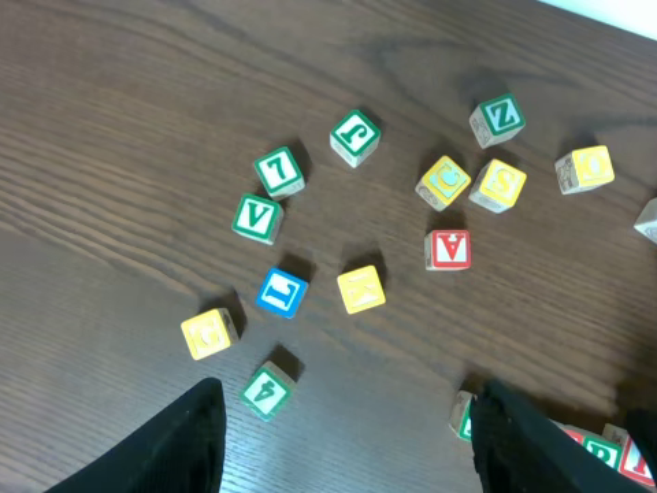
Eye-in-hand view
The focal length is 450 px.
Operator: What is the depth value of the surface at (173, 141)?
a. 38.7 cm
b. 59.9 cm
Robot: a. 38.7 cm
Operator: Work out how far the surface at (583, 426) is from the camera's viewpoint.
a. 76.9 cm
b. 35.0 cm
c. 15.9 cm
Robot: b. 35.0 cm
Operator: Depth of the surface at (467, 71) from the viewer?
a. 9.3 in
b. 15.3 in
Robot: b. 15.3 in
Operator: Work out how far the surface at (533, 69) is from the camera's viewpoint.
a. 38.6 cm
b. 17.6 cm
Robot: a. 38.6 cm
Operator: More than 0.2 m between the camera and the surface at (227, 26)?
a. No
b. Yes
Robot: b. Yes
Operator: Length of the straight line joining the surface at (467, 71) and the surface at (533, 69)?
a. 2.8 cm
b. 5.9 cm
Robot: b. 5.9 cm
